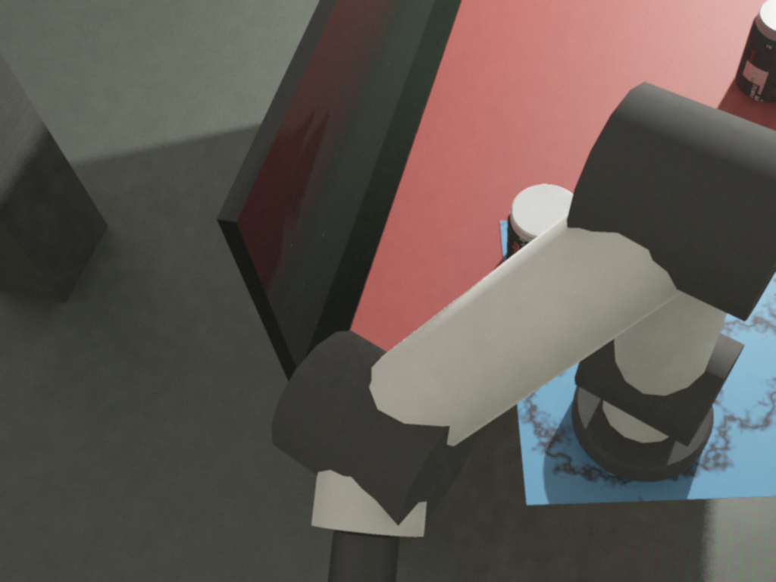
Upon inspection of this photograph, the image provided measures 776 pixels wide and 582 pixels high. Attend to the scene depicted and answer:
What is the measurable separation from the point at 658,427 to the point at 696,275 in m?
0.315

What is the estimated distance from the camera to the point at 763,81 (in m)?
1.046

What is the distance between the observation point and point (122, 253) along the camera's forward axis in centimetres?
200.7

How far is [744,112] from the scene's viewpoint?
1.071m

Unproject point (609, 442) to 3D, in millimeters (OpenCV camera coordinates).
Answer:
(215, 147, 812)

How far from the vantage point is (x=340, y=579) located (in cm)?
56.1

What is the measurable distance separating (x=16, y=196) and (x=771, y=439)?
1.482m

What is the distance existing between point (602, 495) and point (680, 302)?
34.7 cm

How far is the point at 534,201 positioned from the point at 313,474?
36.50 inches

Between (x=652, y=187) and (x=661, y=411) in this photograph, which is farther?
(x=661, y=411)

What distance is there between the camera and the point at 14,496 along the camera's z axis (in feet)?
5.547

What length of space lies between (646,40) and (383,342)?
58.7 cm

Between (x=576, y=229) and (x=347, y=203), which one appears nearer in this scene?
(x=576, y=229)

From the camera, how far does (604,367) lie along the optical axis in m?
0.733

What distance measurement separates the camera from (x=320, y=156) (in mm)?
961

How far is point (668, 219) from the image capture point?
0.451m

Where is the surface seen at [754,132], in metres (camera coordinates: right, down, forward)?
(0.198, -0.086, 0.453)

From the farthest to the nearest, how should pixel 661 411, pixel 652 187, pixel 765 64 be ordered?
pixel 765 64
pixel 661 411
pixel 652 187

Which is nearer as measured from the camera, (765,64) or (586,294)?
(586,294)

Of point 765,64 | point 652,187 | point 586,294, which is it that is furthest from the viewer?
point 765,64

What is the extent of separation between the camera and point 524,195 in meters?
0.912

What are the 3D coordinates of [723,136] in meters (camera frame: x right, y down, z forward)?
(0.180, -0.083, 0.449)

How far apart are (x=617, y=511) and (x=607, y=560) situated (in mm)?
94
